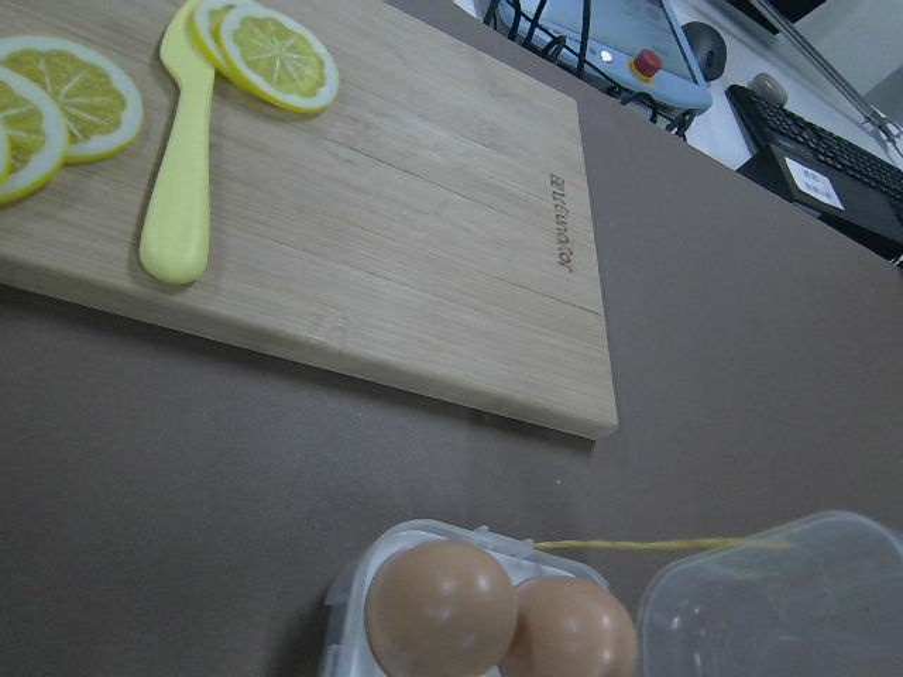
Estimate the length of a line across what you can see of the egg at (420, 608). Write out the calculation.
True size ≈ 4.4 cm
Edges: (364, 608), (515, 608)
Apparent size = 515 - 364 = 151 px
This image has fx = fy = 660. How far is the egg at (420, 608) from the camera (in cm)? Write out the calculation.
Distance = focal length * true size / apparent size = 660 * 4.4 / 151 = 19.2 cm
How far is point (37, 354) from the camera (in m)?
0.21
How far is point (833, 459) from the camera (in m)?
0.41
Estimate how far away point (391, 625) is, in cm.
18.5
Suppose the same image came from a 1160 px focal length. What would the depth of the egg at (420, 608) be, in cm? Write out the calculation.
Distance = focal length * true size / apparent size = 1160 * 4.4 / 151 = 33.8 cm
